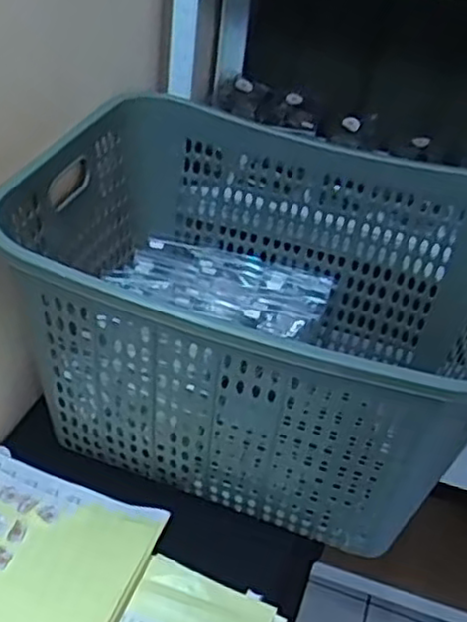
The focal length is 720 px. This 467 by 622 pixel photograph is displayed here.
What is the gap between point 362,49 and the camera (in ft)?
3.652

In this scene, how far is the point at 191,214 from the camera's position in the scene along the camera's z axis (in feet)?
3.654

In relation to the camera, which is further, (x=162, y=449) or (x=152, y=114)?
(x=152, y=114)

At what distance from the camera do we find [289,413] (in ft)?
2.311

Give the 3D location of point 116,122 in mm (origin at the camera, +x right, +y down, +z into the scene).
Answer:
(-156, -249, 972)

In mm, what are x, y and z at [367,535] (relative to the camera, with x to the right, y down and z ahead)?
(152, 254, 808)

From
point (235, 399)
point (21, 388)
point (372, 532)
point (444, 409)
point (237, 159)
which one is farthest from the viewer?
point (237, 159)

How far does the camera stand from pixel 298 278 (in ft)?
3.481

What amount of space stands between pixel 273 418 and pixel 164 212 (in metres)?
0.461

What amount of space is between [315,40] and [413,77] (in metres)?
0.173

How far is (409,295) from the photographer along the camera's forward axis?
3.400 ft

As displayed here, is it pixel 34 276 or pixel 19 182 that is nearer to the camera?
pixel 34 276

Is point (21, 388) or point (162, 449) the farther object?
point (21, 388)

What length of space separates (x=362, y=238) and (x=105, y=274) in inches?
14.19

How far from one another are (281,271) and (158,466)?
1.195 feet

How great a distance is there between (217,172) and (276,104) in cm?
33.8

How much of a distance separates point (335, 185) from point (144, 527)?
0.528m

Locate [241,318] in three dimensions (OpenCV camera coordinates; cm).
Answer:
(1.1, 1.2, 100.3)

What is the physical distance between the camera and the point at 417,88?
1.205m

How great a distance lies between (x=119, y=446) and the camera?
0.848 metres

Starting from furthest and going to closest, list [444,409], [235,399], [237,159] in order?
[237,159]
[235,399]
[444,409]

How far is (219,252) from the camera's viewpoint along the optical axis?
1.073 m

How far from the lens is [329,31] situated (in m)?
1.083
